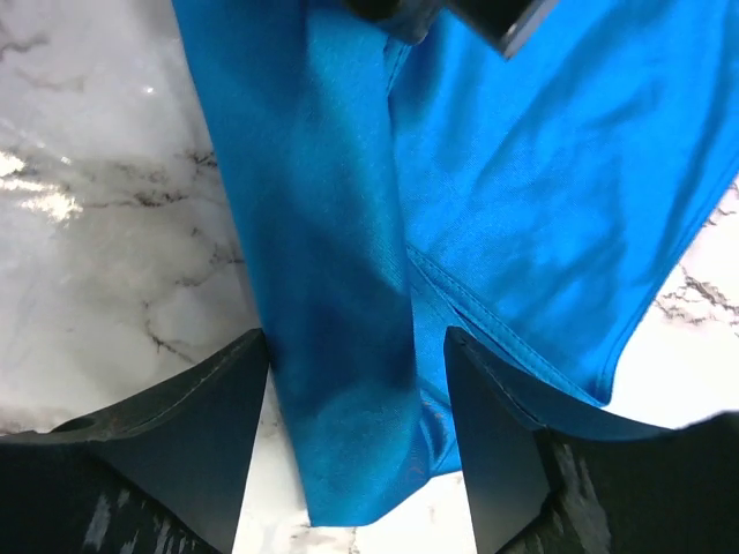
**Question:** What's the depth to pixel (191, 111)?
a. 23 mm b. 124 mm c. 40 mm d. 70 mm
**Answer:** b

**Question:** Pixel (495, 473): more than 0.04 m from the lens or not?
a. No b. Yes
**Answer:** b

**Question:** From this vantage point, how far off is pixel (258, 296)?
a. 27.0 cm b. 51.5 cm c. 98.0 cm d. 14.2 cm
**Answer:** d

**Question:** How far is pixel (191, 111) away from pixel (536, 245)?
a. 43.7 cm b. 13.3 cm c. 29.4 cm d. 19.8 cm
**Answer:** b

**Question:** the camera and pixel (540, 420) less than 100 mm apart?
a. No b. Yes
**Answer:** b

